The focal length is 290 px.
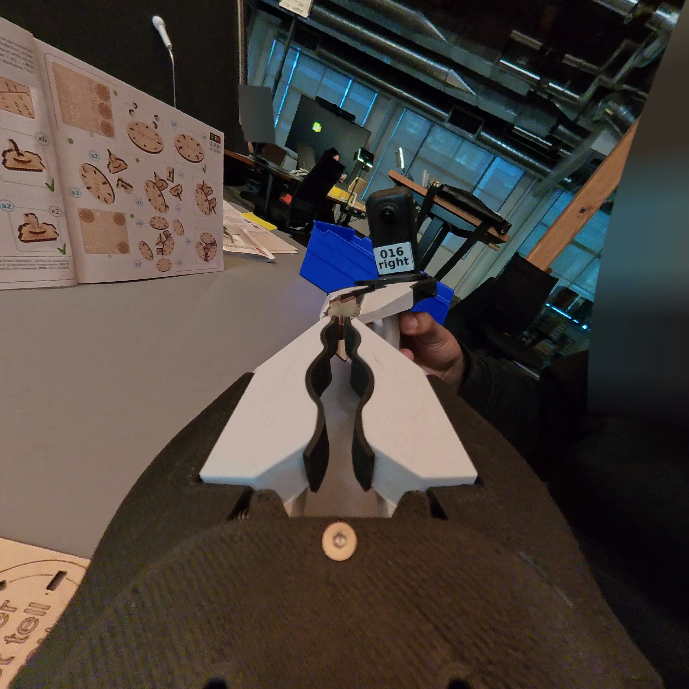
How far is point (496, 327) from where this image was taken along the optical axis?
2342 millimetres

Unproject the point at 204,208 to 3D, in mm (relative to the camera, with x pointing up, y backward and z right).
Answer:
(171, -362, -175)

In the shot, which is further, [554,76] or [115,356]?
[554,76]

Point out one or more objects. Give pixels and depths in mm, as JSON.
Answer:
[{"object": "grey table", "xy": [112, 373], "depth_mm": 203}, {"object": "open instruction booklet", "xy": [112, 179], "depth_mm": 260}]

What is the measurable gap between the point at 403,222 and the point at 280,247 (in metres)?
0.438

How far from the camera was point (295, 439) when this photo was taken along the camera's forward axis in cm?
7.3

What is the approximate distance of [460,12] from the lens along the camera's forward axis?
3.472m

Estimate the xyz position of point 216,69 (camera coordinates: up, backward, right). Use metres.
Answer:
(0.333, -0.350, -0.155)

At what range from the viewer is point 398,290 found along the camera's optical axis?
7.94 inches

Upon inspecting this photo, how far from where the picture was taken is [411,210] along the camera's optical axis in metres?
0.273

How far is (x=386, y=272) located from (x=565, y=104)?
196.01 inches

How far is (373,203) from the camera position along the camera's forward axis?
0.275m

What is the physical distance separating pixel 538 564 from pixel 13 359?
10.69 inches

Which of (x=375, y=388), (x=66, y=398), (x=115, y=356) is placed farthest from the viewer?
(x=115, y=356)

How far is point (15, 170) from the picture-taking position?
20.5cm

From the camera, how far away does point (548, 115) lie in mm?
3952

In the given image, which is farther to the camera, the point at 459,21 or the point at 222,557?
the point at 459,21

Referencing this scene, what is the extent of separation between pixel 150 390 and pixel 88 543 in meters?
0.098
